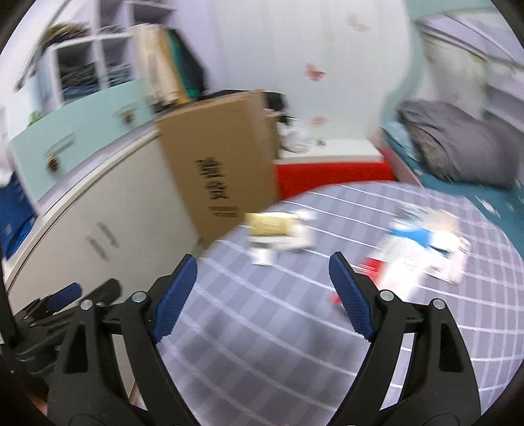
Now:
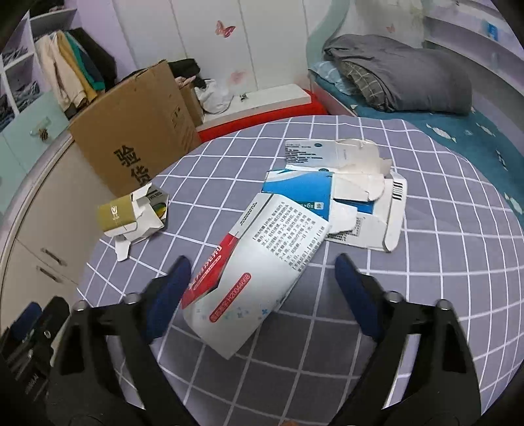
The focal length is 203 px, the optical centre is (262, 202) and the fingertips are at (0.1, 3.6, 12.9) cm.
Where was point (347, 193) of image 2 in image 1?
[438, 245]
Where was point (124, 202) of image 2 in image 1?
[282, 218]
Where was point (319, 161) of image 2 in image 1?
[421, 221]
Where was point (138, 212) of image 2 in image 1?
[296, 229]
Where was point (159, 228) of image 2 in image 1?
[307, 246]
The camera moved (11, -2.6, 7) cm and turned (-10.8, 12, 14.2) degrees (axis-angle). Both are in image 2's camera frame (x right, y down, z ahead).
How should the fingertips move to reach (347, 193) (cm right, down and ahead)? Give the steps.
In image 1: (438, 245)
Lens distortion: too large to triangulate
Estimated depth: about 13.8 cm
Right of the camera: about 6.2 cm
Down from the camera: about -0.6 cm
Offset = (right, down, depth) - fingertips = (6.2, -0.6, 13.8) - (0.1, 3.6, 12.9) = (6.1, -4.2, 0.9) cm
Would closing now pinch that exact spot? no
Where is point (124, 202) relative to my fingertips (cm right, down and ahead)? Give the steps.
In image 1: (282, 218)
Lens distortion: too large to triangulate
Estimated depth: about 16.4 cm
Right of the camera: about -13.5 cm
Down from the camera: about 0.0 cm
Offset = (right, down, depth) - fingertips = (-13.5, 0.0, 16.4) - (0.1, 3.6, 12.9) = (-13.6, -3.6, 3.5) cm
Would closing now pinch that exact spot? no
